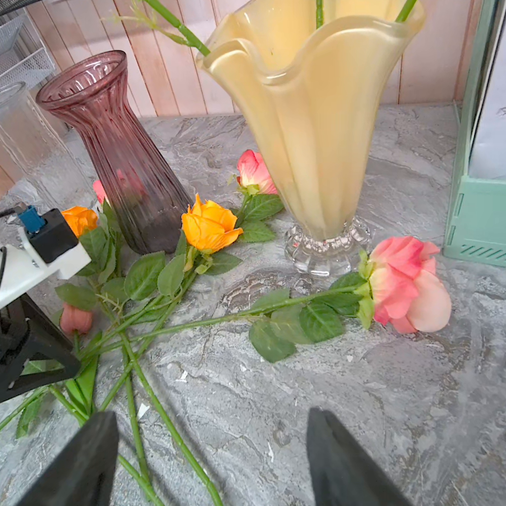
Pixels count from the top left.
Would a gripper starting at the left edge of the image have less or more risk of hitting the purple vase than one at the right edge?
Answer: more
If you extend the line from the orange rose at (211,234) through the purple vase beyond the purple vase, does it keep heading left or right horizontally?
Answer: left
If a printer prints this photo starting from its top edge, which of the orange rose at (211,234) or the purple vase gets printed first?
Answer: the purple vase
